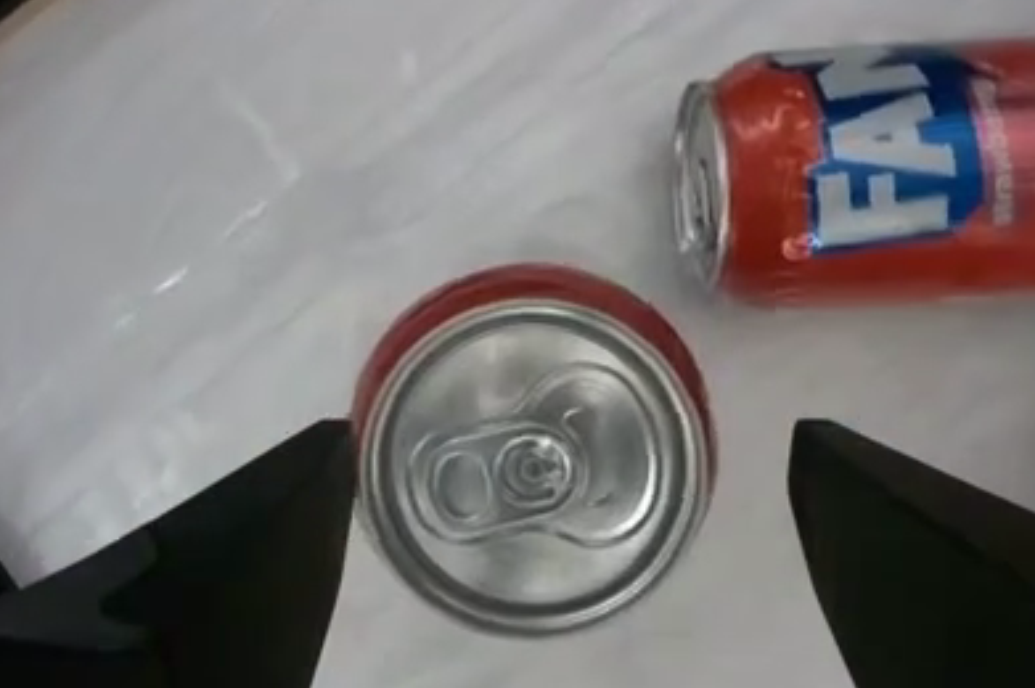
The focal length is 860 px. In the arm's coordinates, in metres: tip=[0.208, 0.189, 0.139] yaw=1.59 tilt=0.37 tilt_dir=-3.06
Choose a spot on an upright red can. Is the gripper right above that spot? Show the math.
Upright red can: pixel (536, 456)
Spot straight below the gripper: (555, 430)
Error right in the image ≈ -0.003 m
Error up in the image ≈ -0.004 m
Image right, in the arm's axes = (cos(yaw), sin(yaw)) = (cos(1.59), sin(1.59)) = (-0.019, 1.000)
Image up, in the arm's axes = (-sin(yaw), cos(yaw)) = (-1.000, -0.019)
Move = error right × image right + error up × image up = -0.003 × (-0.019, 1.000) + (-0.004) × (-1.000, -0.019) = (0.004, -0.003) m
Goal = tip + move = (0.208, 0.189) + (0.004, -0.003) = (0.212, 0.186) m
Length of the move = √(0.004² + (-0.003)²) = 0.005 m
Lined up (within 0.02 m)? 0.005 < 0.02, so yes
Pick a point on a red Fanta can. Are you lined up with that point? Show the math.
Red Fanta can: pixel (970, 165)
Spot straight below the gripper: (555, 430)
Error right in the image ≈ 0.095 m
Error up in the image ≈ 0.052 m
Image right, in the arm's axes = (cos(yaw), sin(yaw)) = (cos(1.59), sin(1.59)) = (-0.019, 1.000)
Image up, in the arm's axes = (-sin(yaw), cos(yaw)) = (-1.000, -0.019)
Move = error right × image right + error up × image up = 0.095 × (-0.019, 1.000) + 0.052 × (-1.000, -0.019) = (-0.054, 0.094) m
Goal = tip + move = (0.208, 0.189) + (-0.054, 0.094) = (0.154, 0.283) m
Length of the move = √((-0.054)² + 0.094²) = 0.108 m
Lined up (within 0.02 m)? 0.108 ≥ 0.02, so no
